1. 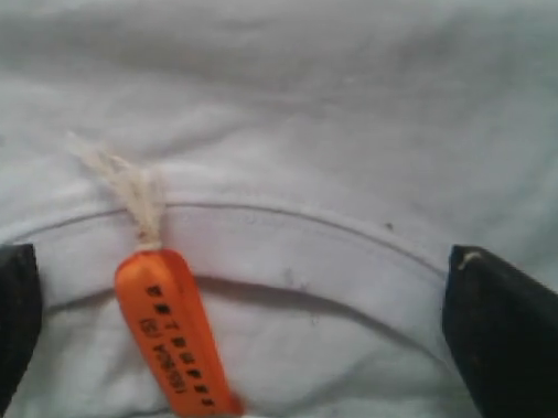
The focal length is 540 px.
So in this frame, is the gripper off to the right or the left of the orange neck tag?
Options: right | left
right
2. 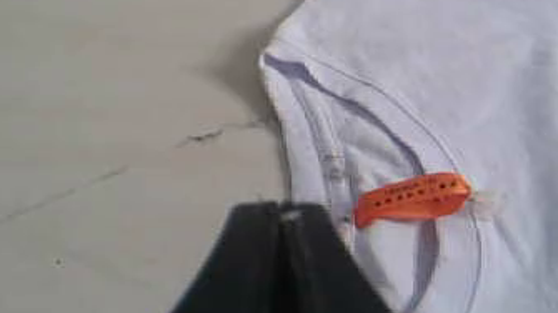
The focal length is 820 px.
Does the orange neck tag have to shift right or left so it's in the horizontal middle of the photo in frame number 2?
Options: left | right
left
